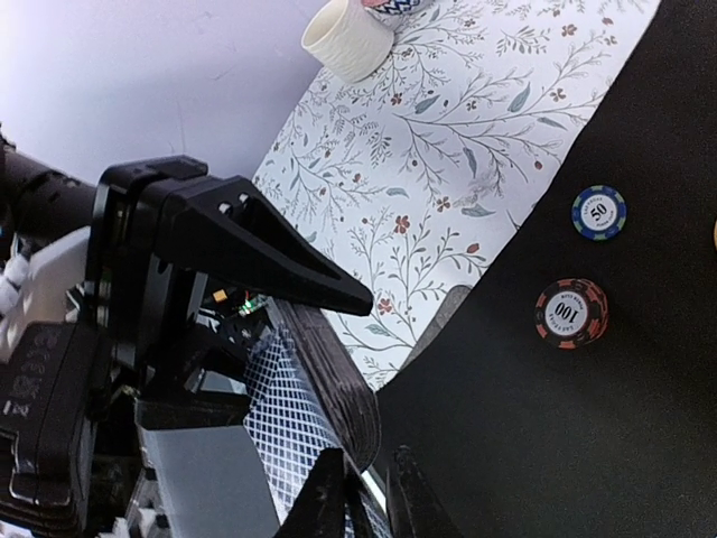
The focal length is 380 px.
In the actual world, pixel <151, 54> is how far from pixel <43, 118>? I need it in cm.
21 centimeters
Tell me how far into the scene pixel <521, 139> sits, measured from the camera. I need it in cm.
28 centimeters
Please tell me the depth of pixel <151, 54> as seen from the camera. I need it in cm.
48 centimeters
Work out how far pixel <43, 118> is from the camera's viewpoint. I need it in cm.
43 centimeters
